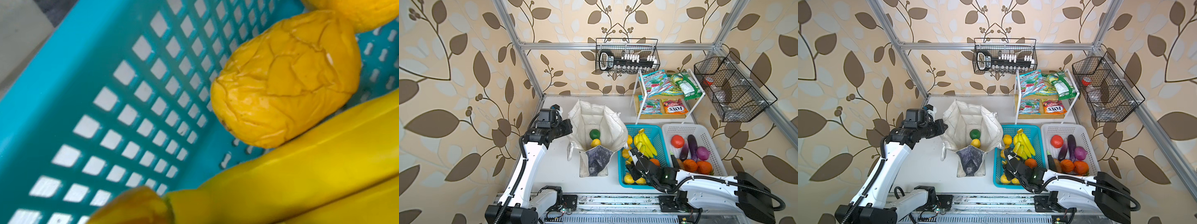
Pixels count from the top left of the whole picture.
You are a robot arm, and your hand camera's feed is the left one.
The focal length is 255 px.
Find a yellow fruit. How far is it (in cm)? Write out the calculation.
Location: (285, 78)
Edges: (221, 121), (355, 35)
Span in the image = sqrt((355 - 221)^2 + (121 - 35)^2) = 159 px
True span ≈ 7.6 cm
Depth = focal length * true span / span in the image = 255 * 7.6 / 159 = 12.2 cm
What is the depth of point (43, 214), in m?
0.084
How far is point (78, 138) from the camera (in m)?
0.084
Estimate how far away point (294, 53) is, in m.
0.118
